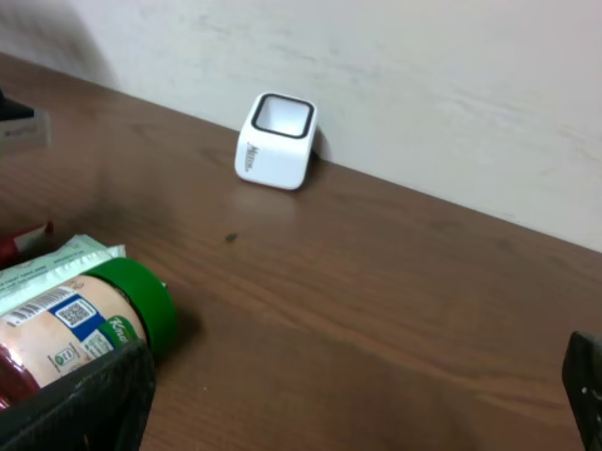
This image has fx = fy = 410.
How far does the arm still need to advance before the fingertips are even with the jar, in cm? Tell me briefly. 10.9cm from the fingertips.
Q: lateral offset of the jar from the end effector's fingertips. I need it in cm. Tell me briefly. 13.3cm left, approximately.
